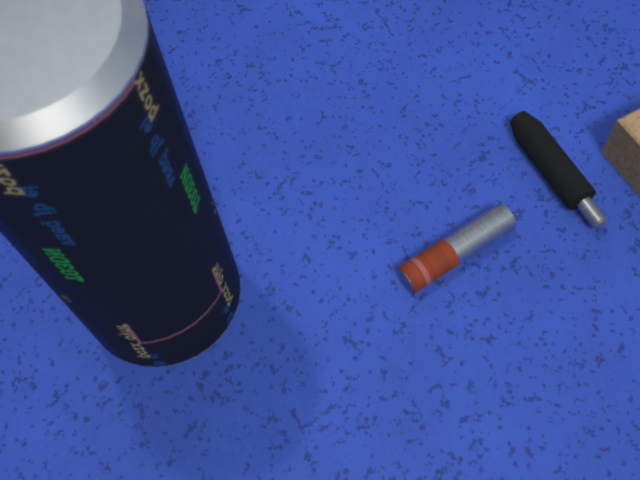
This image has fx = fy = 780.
> whether point (630,142) is farther from the viewer than point (461,67)
No.
> How far off is the plug near (556,167) from whoever took this picture? Roughly is fine.
The plug near (556,167) sits about 0.27 metres away.
> Depth estimate for the battery near (456,248), please. Roughly is fine.
Somewhere near 0.26 metres.
